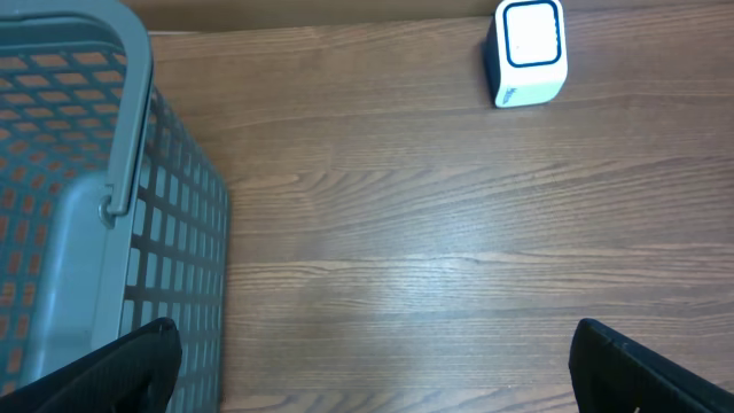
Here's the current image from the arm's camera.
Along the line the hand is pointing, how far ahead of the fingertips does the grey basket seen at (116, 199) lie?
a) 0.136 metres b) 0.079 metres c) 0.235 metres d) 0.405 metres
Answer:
a) 0.136 metres
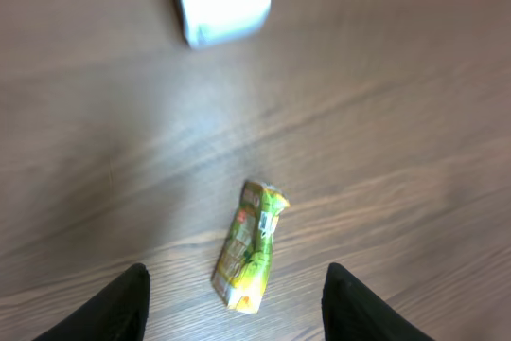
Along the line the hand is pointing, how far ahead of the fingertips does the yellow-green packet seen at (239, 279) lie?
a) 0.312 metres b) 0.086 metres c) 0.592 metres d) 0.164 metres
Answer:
d) 0.164 metres
